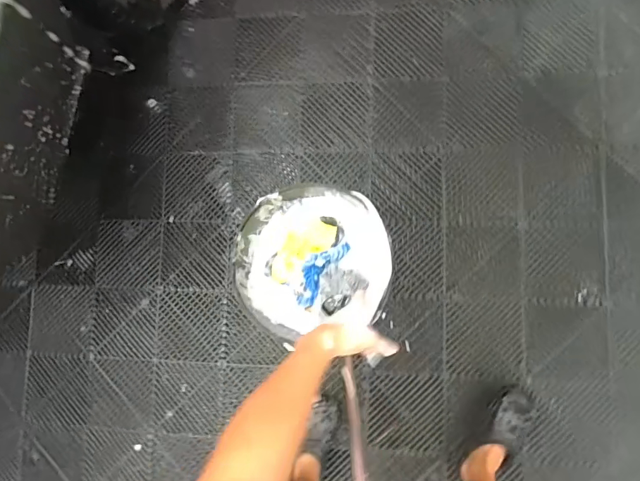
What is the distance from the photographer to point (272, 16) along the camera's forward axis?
3.604ft

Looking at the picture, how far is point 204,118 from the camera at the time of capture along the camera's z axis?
111.0 centimetres

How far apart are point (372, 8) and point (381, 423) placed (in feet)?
3.582

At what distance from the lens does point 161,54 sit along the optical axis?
112.3 centimetres

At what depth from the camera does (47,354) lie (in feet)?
3.634

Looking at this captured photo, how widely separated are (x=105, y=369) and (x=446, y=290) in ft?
3.135

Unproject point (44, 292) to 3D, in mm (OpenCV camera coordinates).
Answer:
(-781, 146, 1119)

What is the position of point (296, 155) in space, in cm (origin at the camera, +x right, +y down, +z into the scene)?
(-6.3, -23.3, 108.2)

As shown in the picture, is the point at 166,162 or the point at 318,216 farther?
the point at 166,162

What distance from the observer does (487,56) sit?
3.414ft

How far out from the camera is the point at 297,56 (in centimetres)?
109.6

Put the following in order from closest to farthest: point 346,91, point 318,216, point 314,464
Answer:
point 318,216 → point 314,464 → point 346,91

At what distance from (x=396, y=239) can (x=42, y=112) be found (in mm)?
796

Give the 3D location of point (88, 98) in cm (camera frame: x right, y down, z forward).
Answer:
(-62.8, -38.6, 107.2)

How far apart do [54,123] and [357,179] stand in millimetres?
680

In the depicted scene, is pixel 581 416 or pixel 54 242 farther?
pixel 54 242

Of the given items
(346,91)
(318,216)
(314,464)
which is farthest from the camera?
(346,91)

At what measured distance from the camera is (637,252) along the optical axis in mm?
943

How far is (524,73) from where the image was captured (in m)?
1.013

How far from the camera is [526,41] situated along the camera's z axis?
1.025 meters

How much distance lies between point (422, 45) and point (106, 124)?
0.888 m

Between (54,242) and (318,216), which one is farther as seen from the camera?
(54,242)

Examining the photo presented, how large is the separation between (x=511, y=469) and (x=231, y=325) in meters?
0.773
